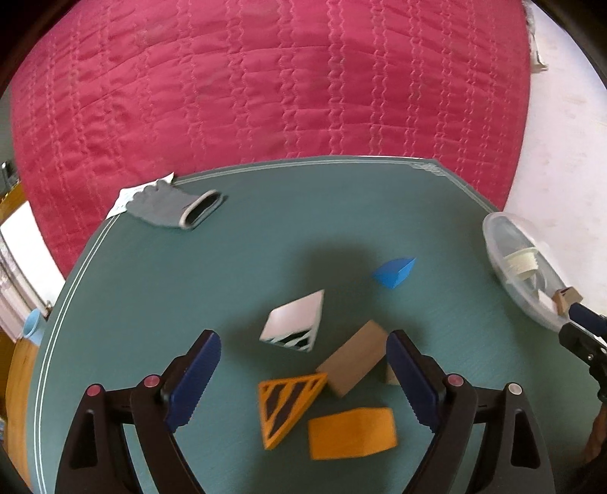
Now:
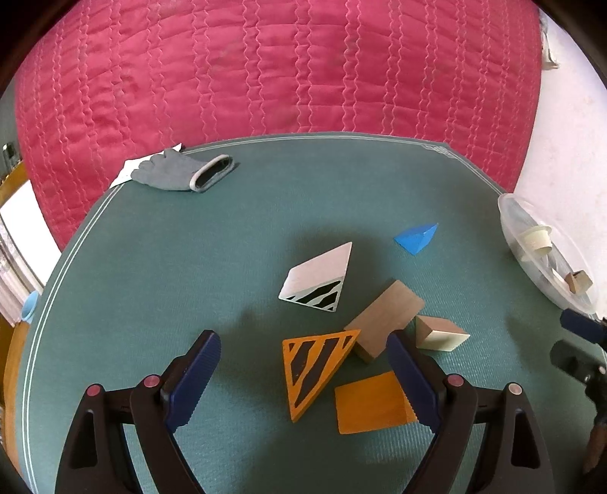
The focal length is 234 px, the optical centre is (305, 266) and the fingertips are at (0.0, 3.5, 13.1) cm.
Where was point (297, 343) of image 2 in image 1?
[271, 385]
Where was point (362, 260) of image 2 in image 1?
[338, 299]
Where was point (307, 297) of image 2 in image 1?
[284, 340]
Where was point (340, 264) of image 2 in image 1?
[313, 310]
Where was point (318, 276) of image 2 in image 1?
[294, 320]
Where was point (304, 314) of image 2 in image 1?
[281, 355]
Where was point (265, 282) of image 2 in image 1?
[247, 323]
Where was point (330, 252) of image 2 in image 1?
[305, 298]
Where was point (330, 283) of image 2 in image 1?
[301, 331]
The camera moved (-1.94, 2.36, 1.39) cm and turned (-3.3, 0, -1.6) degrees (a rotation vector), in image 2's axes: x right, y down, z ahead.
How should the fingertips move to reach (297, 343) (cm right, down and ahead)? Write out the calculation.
Match in image 1: (271, 385)
Lens distortion: too large to triangulate
Estimated depth ≈ 11.4 cm
Right of the camera = (x - centre x) · depth / focal length = (297 - 305) · 11.4 / 234 = -0.4 cm
Down from the camera = (y - centre y) · depth / focal length = (343 - 266) · 11.4 / 234 = 3.8 cm
Offset = (right, down, depth) - fingertips = (-0.4, 3.8, 11.4) - (0.0, 3.5, 13.1) = (-0.4, 0.3, -1.7) cm
Is that point where the fingertips would close? yes
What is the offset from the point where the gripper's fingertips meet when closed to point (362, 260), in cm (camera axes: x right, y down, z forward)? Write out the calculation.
Match in image 1: (338, 299)
Lens distortion: small
Without the rotation = (338, 299) rotated by (3.3, 0, 1.6) degrees = (337, 286)
Parallax in y = 286 - 260 = 26 px
Pixels from centre = 286 - 266 = 20 px
Depth = (focal length · move down - pixels from centre · move ahead) / parallax = (234 · 2.36 - 20 · 1.39) / 26 = (552.24 - 27.8) / 26 = 524.44 / 26 = 20.2 cm
Right of the camera = (x - centre x) · depth / focal length = (362 - 305) · 20.2 / 234 = 4.9 cm
Down from the camera = (y - centre y) · depth / focal length = (260 - 266) · 20.2 / 234 = -0.5 cm
Offset = (right, down, depth) - fingertips = (4.9, -0.5, 20.2) - (0.0, 3.5, 13.1) = (4.9, -4.0, 7.1) cm
Is that point where the fingertips would close? no
